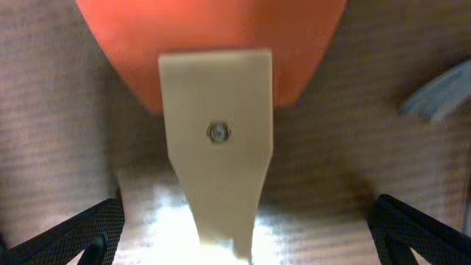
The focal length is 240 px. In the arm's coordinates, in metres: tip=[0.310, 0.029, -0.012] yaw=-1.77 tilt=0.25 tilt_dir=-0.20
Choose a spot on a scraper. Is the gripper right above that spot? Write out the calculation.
Scraper: at (217, 132)
Where the gripper would land: (232, 219)
Error right in the picture ≈ -0.005 m
Error up in the picture ≈ 0.037 m
Picture right, in the arm's axes = (cos(yaw), sin(yaw)) = (cos(-1.77), sin(-1.77)) = (-0.198, -0.980)
Picture up, in the arm's axes = (-sin(yaw), cos(yaw)) = (0.980, -0.198)
Move = error right × picture right + error up × picture up = -0.005 × (-0.198, -0.980) + 0.037 × (0.980, -0.198) = (0.037, -0.002) m
Target = tip + move = (0.310, 0.029) + (0.037, -0.002) = (0.347, 0.027) m
Length of the move = √(0.037² + (-0.002)²) = 0.037 m
Lined up (within 0.02 m)? 0.037 ≥ 0.02, so no
